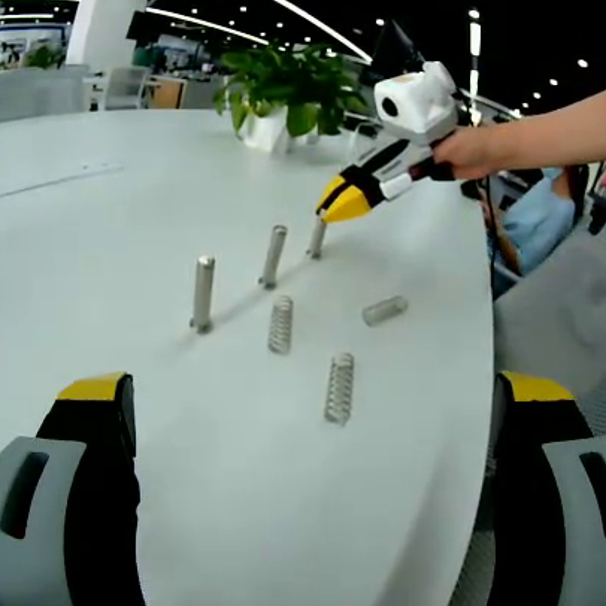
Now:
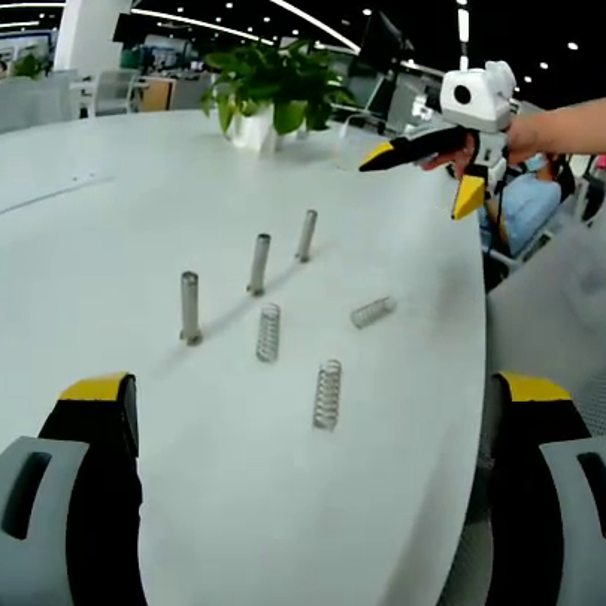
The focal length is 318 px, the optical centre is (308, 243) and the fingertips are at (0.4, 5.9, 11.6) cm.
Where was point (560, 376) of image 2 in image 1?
[563, 378]
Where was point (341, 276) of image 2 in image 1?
[353, 274]
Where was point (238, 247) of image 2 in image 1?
[249, 241]
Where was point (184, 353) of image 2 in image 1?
[193, 340]
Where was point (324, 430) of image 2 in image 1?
[335, 423]
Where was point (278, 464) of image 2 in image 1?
[287, 457]
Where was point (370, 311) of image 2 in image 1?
[382, 309]
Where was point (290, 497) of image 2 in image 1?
[298, 491]
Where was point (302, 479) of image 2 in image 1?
[311, 473]
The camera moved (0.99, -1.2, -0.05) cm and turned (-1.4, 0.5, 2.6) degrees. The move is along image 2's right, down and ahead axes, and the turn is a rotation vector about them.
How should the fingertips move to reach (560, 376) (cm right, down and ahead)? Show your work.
Same point in image 1: (563, 378)
Lens distortion: large, but it mostly cancels out here
With the camera's turn undone = (563, 378) rotated by (1.4, -0.5, -2.6) degrees = (562, 357)
Shift in y = 357 - 376 = -19 px
Pixels from centre = 357 - 243 = 114 px
Depth = (focal length * move down - pixels from centre * move ahead) / shift = (318 * (-1.2) - 114 * (-0.05)) / (-19) = (-381.6 - (-5.7)) / (-19) = -375.9 / (-19) = 19.8 cm
Right of the camera ~ 22.6 cm
Down from the camera ~ 12.0 cm
Offset = (right, down, depth) - fingertips = (22.6, 12.0, 19.8) - (0.4, 5.9, 11.6) = (22.2, 6.1, 8.2) cm
Would closing now pinch that exact spot? no
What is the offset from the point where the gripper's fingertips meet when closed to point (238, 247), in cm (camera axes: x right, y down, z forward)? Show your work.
Same point in image 1: (249, 241)
Lens distortion: small
With the camera's turn undone = (249, 241) rotated by (1.4, -0.5, -2.6) degrees = (246, 236)
Shift in y = 236 - 247 = -11 px
Pixels from centre = 236 - 243 = -7 px
Depth = (focal length * move down - pixels from centre * move ahead) / shift = (318 * (-1.2) - (-7) * (-0.05)) / (-11) = (-381.6 - 0.35) / (-11) = -381.95 / (-11) = 34.7 cm
Right of the camera ~ -7.8 cm
Down from the camera ~ 0.4 cm
Offset = (right, down, depth) - fingertips = (-7.8, 0.4, 34.7) - (0.4, 5.9, 11.6) = (-8.2, -5.5, 23.1) cm
Would closing now pinch that exact spot? no
